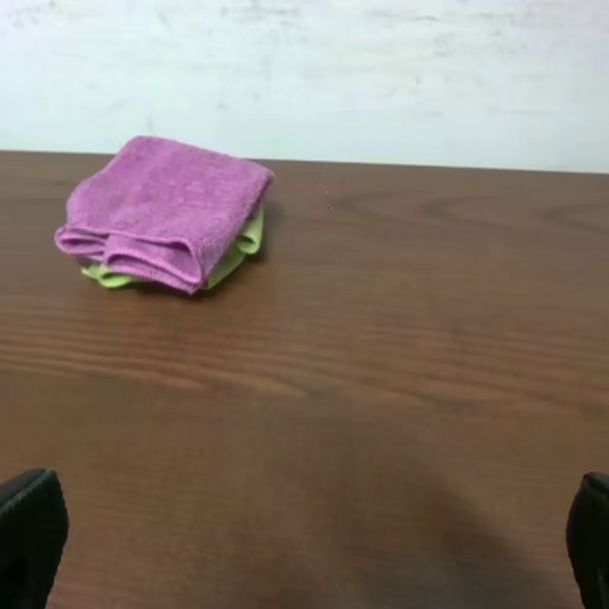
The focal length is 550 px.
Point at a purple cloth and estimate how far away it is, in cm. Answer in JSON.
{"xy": [159, 210], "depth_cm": 39.5}
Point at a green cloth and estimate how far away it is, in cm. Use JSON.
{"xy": [246, 246], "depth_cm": 41.3}
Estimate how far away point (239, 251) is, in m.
0.413
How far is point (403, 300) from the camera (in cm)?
40.3
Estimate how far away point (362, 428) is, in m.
0.307
